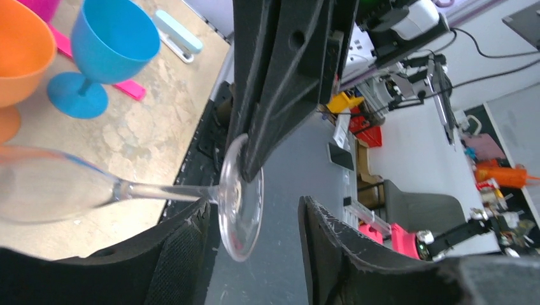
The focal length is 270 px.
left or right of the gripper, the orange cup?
left
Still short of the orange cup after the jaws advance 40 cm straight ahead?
Nope.
